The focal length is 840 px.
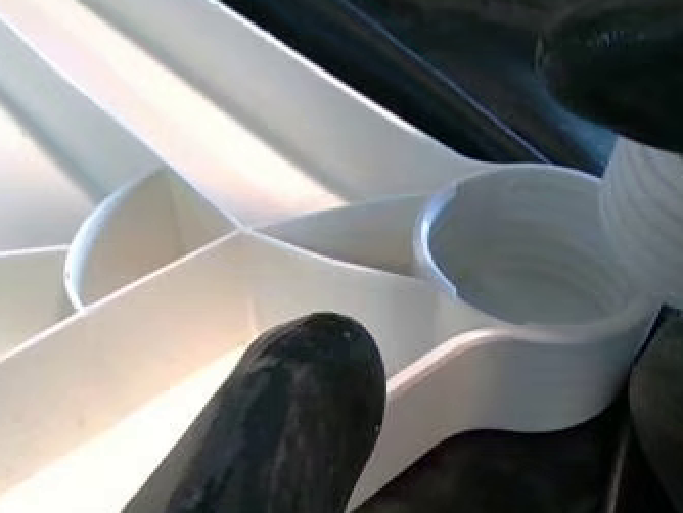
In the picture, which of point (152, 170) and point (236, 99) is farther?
point (236, 99)

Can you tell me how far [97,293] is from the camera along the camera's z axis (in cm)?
17.0

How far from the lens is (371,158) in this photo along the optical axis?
217mm

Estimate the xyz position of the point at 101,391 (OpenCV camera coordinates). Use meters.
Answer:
(-0.043, 0.024, 0.155)

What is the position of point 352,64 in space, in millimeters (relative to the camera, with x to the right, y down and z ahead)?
(4, -58, 256)

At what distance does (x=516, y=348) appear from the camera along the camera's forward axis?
14.7cm

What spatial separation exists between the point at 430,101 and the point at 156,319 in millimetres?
116

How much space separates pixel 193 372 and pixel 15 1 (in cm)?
20.5

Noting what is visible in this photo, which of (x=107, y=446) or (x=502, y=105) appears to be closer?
(x=107, y=446)

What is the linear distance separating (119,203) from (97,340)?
0.04 metres

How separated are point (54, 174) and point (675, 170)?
17.3cm

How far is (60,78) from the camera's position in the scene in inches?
9.18

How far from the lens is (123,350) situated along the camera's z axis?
155 mm

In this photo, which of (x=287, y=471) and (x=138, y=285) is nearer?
(x=287, y=471)

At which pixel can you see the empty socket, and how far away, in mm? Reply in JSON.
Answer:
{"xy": [528, 256], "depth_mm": 178}

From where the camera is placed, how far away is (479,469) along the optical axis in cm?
15.8

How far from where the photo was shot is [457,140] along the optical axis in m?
0.23

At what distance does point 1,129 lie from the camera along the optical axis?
24.7cm
